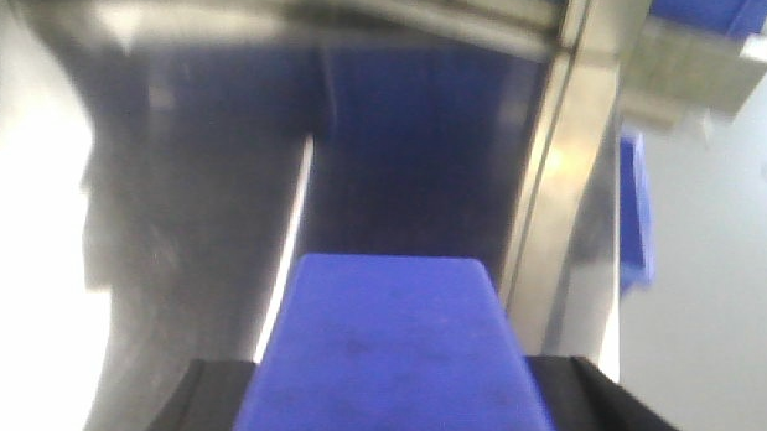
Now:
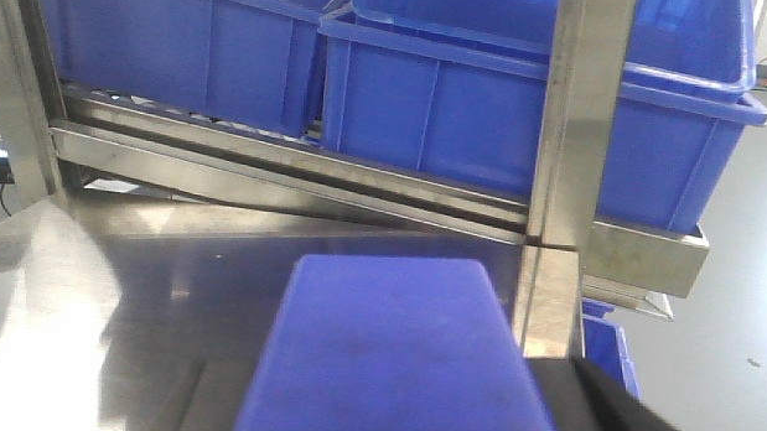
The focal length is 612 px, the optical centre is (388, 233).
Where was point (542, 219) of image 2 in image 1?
[580, 22]
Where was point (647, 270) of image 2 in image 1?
[695, 88]
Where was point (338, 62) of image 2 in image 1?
out of view
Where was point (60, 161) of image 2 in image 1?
out of view
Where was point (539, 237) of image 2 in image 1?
[574, 45]
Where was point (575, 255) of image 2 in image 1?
[615, 74]
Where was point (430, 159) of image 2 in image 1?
out of view
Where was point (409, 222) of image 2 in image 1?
[416, 23]
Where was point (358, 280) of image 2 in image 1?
moved
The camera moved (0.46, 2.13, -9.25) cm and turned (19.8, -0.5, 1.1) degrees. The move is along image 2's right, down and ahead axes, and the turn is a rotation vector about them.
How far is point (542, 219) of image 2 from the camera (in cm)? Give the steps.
In image 1: (580, 22)
Lens distortion: small
Corrected for the turn = (580, 22) rotated by (-19.8, 0.5, -1.1) degrees = (573, 238)
Parallax in x = 573 - 542 = 31 px
Pixels from centre = 573 - 388 = 185 px
Depth = (focal length * move right - pixels from centre * move ahead) / parallax = (612 * 0.46 - 185 * (-9.25)) / 31 = (281.52 - (-1711.25)) / 31 = 1992.77 / 31 = 64.3 cm
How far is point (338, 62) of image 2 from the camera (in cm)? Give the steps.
In image 1: out of view, so can't triangulate
Depth ≈ 68.4 cm
